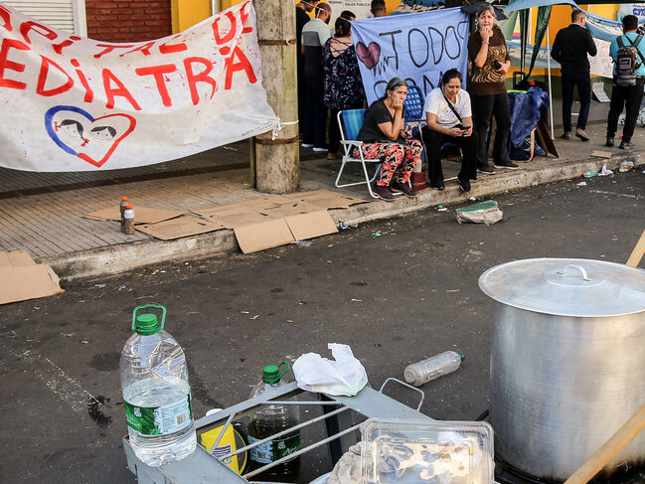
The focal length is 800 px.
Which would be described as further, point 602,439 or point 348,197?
point 348,197

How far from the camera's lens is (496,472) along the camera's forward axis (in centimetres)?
307

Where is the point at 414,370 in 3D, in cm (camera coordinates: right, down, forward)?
(53, 73, 452)

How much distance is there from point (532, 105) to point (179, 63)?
4711mm

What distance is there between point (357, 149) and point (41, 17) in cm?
469

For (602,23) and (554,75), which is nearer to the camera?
(602,23)

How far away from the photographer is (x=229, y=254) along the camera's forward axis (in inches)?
279

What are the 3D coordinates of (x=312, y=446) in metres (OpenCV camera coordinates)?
(-0.04, 0.75, 2.93)

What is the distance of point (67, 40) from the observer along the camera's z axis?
7218mm

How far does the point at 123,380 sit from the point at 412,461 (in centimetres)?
129

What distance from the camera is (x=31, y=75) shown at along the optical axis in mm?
7004

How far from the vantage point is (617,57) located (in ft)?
36.6

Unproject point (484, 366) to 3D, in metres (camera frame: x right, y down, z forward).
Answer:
(0.98, 0.75, 4.75)

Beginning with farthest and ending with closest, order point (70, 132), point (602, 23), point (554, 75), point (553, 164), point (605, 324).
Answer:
point (554, 75)
point (602, 23)
point (553, 164)
point (70, 132)
point (605, 324)

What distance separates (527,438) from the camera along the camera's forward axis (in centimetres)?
296

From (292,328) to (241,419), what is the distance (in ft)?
4.87

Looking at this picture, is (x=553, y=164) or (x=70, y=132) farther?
(x=553, y=164)

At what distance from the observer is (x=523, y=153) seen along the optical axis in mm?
10408

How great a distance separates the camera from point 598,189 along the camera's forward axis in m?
9.62

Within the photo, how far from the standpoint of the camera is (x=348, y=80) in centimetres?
971

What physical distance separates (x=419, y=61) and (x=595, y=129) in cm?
496

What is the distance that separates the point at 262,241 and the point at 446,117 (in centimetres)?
278

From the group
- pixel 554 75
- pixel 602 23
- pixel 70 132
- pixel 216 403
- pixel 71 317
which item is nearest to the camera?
pixel 216 403
